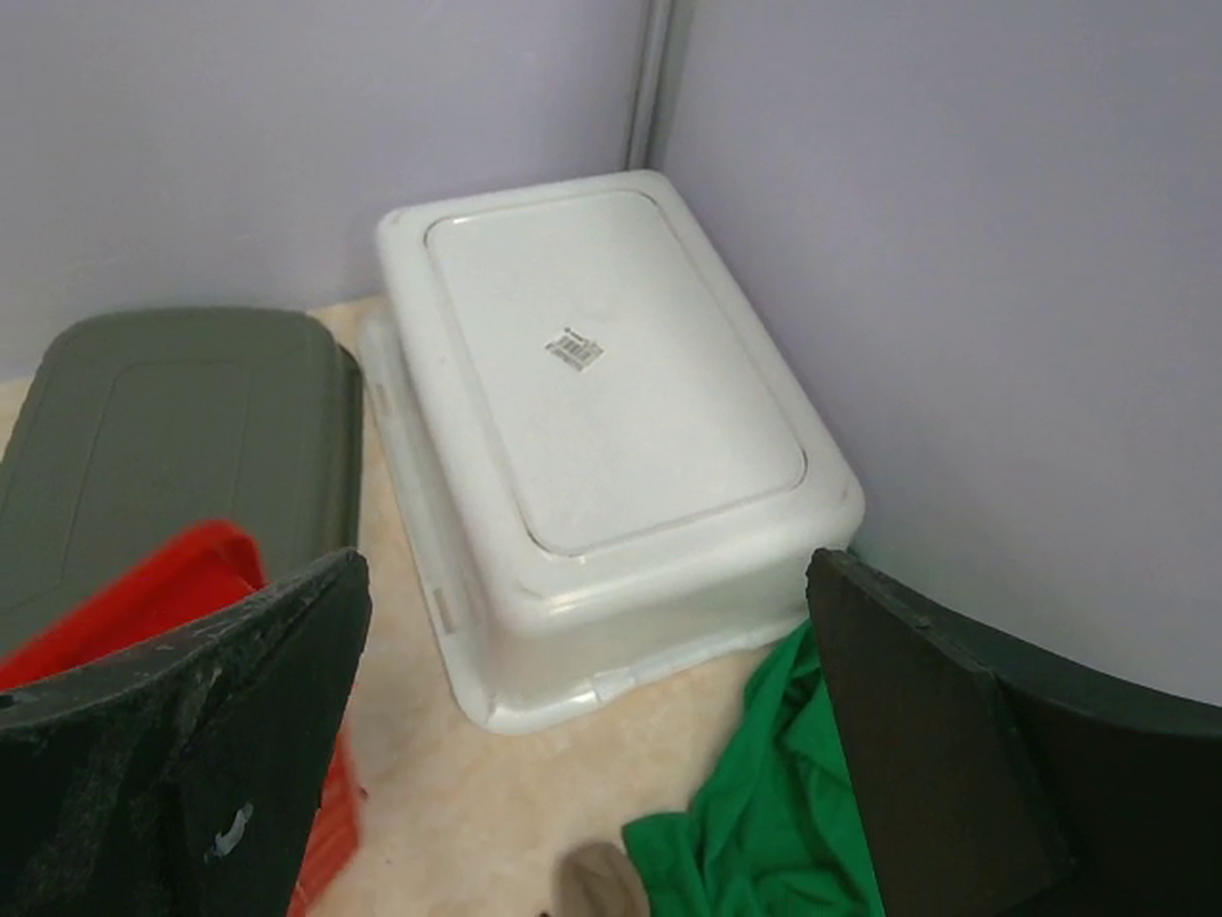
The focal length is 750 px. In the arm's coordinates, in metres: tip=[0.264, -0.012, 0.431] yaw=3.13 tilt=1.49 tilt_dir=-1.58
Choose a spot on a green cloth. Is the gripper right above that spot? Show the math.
Green cloth: pixel (770, 841)
Spot straight below the gripper: (546, 863)
Gap right in the image ≈ 0.149 m
Gap up in the image ≈ 0.014 m
Image right, in the arm's axes = (cos(yaw), sin(yaw)) = (cos(3.13), sin(3.13)) = (-1.000, 0.012)
Image up, in the arm's axes = (-sin(yaw), cos(yaw)) = (-0.012, -1.000)
Move = gap right × image right + gap up × image up = 0.149 × (-1.000, 0.012) + 0.014 × (-0.012, -1.000) = (-0.149, -0.012) m
Goal = tip + move = (0.264, -0.012) + (-0.149, -0.012) = (0.115, -0.024) m
Distance to move = √((-0.149)² + (-0.012)²) = 0.149 m
Lined up (within 0.02 m)? 0.149 ≥ 0.02, so no
